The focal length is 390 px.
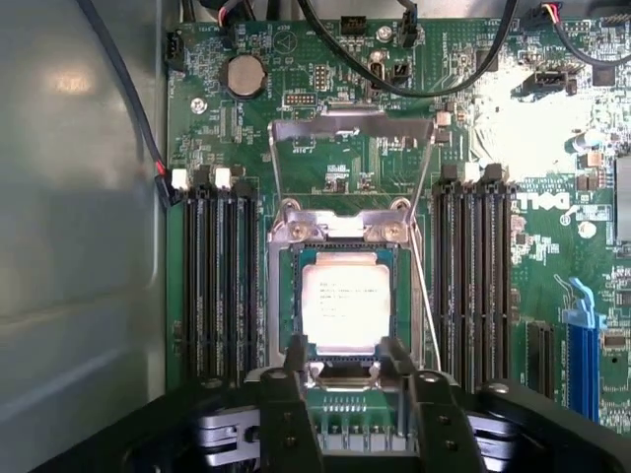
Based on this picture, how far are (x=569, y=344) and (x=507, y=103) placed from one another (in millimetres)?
125

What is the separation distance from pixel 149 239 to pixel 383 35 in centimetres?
15.4

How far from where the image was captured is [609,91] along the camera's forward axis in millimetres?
193

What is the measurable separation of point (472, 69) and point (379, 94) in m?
0.050

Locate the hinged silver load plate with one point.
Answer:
(350,127)

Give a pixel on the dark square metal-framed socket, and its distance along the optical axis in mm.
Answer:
(281, 258), 194 mm

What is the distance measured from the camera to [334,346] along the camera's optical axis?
0.188m

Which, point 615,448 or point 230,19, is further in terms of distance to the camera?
point 230,19

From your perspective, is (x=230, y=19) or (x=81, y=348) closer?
(x=81, y=348)

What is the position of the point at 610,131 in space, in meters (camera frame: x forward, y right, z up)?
(0.193, 0.149, 0.055)

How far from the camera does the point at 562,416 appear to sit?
0.089 meters

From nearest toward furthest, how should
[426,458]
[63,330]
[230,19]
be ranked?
[426,458] < [63,330] < [230,19]

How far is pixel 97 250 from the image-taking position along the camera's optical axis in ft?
0.467

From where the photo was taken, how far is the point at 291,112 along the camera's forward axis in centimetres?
19.7

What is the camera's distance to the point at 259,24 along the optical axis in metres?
0.198

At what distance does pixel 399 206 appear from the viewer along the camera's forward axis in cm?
19.5

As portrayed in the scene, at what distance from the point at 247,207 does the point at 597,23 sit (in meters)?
0.199

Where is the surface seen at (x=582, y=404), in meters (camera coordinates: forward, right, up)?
(0.185, 0.129, -0.079)

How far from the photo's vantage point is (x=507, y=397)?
3.90 inches
